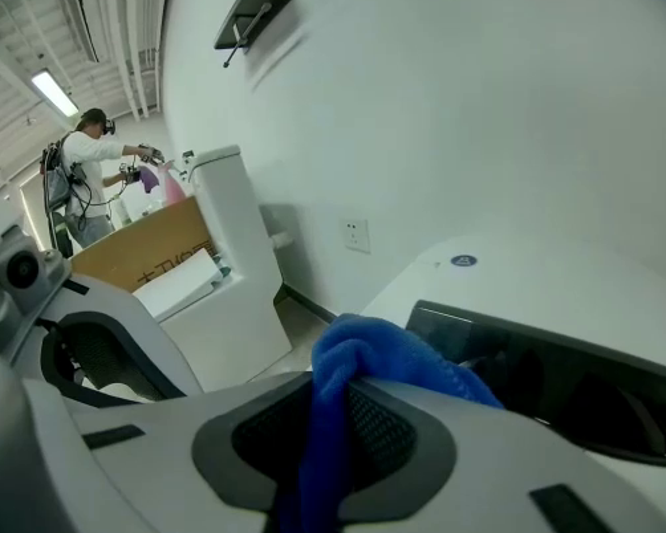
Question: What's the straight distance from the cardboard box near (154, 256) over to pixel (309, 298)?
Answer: 68.7 cm

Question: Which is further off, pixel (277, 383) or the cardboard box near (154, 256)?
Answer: the cardboard box near (154, 256)

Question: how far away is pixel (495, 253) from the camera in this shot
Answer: 15.1 cm

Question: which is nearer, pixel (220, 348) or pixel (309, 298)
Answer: pixel (220, 348)

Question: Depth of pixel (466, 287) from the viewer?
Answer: 12.9 cm

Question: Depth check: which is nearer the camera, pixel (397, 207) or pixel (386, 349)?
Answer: pixel (386, 349)

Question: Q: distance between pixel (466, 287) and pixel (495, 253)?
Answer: 6.0 cm

